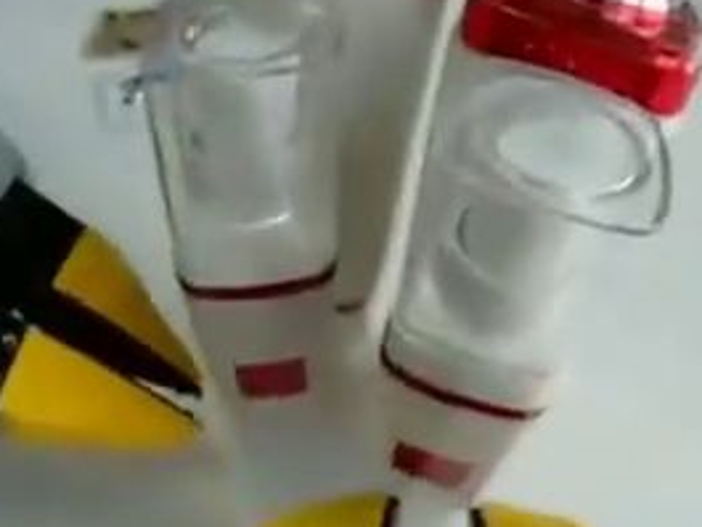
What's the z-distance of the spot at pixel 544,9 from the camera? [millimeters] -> Its depth is about 71mm.
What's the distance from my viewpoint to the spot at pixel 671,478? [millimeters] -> That's 152mm.
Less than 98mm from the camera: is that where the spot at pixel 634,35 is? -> yes
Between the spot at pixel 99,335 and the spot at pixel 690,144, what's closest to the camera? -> Should be the spot at pixel 99,335.
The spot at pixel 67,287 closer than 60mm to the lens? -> no
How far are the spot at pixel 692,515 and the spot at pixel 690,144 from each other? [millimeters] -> They're about 218mm apart.
